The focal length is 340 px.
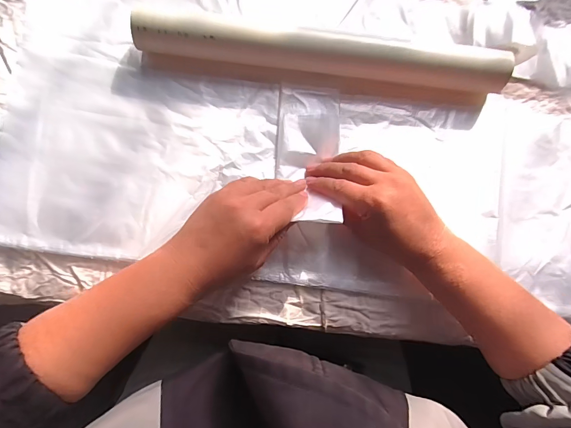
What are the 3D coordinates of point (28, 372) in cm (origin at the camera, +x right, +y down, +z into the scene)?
(-16.0, 9.9, 20.3)

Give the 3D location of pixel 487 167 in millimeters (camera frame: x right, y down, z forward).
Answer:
(206, -47, 355)

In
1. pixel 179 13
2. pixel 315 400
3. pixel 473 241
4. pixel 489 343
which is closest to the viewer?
pixel 315 400

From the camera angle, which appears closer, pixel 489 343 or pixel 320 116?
pixel 489 343

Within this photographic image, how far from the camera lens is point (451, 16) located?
37.1cm

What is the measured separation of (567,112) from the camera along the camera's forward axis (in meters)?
0.383

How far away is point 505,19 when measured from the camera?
36.0 centimetres

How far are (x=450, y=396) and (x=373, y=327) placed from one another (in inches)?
9.42

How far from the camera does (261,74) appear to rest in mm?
340

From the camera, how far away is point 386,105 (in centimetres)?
35.5

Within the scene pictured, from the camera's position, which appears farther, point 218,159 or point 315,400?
point 218,159

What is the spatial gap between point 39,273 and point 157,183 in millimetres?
136

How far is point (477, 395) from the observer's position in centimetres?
44.9

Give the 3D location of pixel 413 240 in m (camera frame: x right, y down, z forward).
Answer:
(0.107, 0.023, 0.287)

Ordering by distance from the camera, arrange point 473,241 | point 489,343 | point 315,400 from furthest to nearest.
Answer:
point 473,241 → point 489,343 → point 315,400

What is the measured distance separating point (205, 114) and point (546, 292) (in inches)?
15.02

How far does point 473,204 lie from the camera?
35.5 centimetres

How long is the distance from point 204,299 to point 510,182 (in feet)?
1.086

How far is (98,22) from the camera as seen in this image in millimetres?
333

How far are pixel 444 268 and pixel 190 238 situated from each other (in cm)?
20.7

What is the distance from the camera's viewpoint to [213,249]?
25.0cm

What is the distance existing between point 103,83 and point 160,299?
22.6 centimetres

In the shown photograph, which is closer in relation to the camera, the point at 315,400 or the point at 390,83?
the point at 315,400
